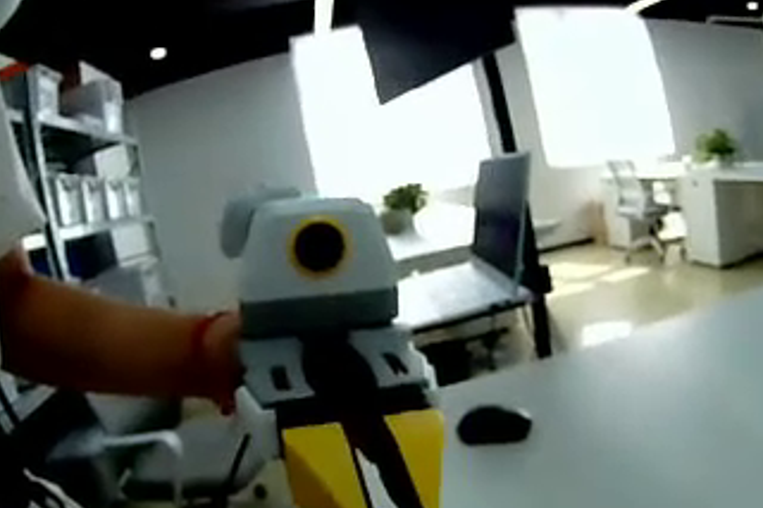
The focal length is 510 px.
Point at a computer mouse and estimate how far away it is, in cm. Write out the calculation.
Position in the image: (492, 423)
Opposite edges: (458, 425), (530, 425)
Size in pixels = 530 − 458 = 72 px
True size ≈ 9.3 cm
Distance from the camera = focal length × true size ÷ size in pixels = 510 × 9.3 ÷ 72 = 65.9 cm
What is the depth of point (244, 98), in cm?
402.8
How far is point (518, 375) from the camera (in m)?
0.791
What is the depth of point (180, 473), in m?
1.291
